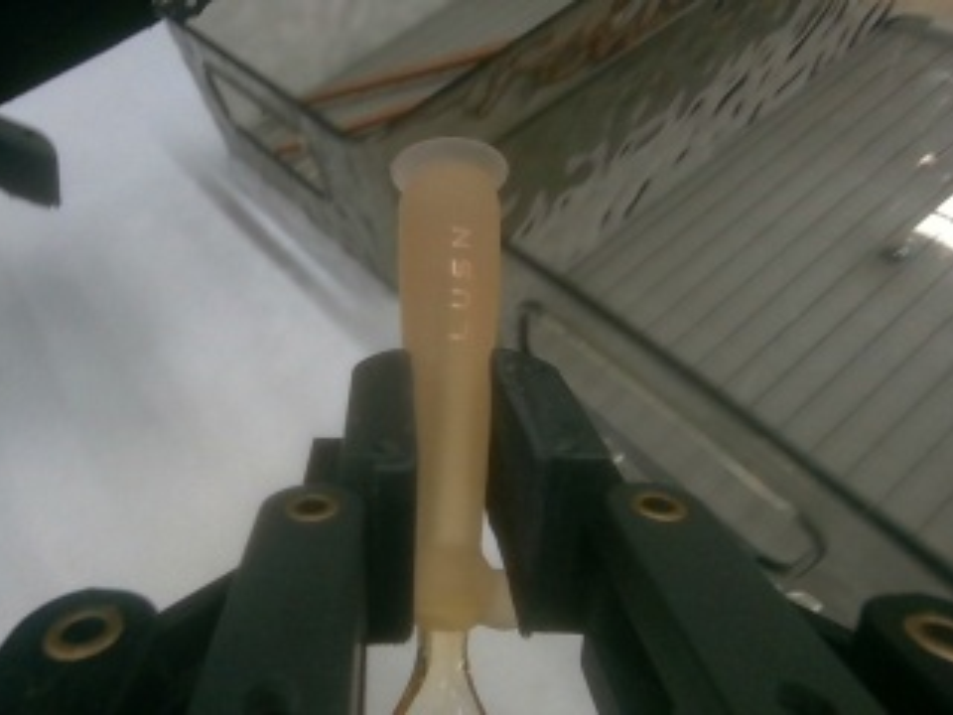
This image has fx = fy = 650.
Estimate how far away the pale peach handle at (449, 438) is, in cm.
10.3
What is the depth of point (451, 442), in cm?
8.9
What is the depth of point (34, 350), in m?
0.27
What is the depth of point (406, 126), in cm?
18.9
